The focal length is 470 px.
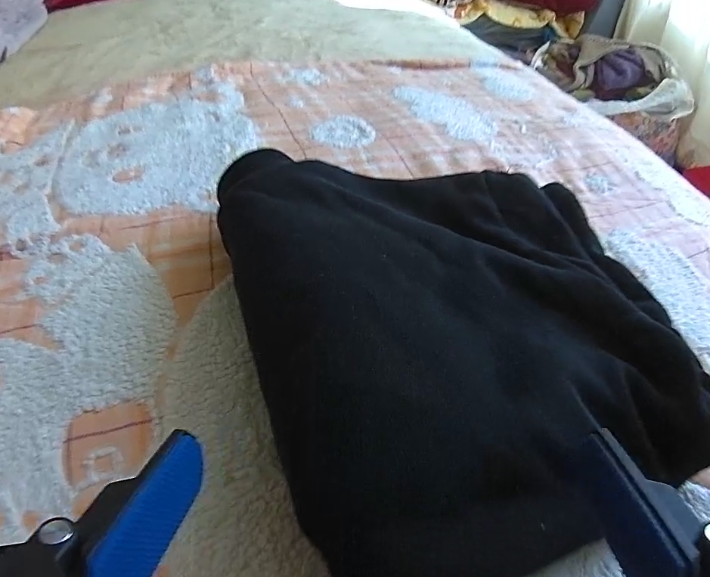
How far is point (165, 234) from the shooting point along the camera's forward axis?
0.290 meters

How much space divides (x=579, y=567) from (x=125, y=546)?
7.02 inches

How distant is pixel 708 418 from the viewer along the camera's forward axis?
14.9 centimetres

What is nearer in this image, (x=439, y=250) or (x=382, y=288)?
(x=382, y=288)

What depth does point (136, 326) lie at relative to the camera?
23.5 cm

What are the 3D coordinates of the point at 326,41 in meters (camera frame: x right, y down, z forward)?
(-0.051, -0.395, 0.672)

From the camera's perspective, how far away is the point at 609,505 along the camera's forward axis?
0.274ft

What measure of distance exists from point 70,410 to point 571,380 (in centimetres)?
22.5

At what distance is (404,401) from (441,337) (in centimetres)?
3.5

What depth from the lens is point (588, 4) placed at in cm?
137.7

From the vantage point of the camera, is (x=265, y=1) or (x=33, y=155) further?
(x=265, y=1)

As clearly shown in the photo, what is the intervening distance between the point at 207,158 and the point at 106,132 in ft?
0.435

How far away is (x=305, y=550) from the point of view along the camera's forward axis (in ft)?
0.526

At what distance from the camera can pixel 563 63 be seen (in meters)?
1.304

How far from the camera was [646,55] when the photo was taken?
120.1 centimetres

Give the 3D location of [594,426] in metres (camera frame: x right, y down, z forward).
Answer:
(0.086, 0.050, 0.147)

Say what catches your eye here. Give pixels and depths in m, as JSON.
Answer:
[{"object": "orange-and-white blanket", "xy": [8, 296], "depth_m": 0.238}, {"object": "black garment", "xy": [448, 356], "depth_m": 0.161}]

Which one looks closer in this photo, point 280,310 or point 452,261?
point 280,310
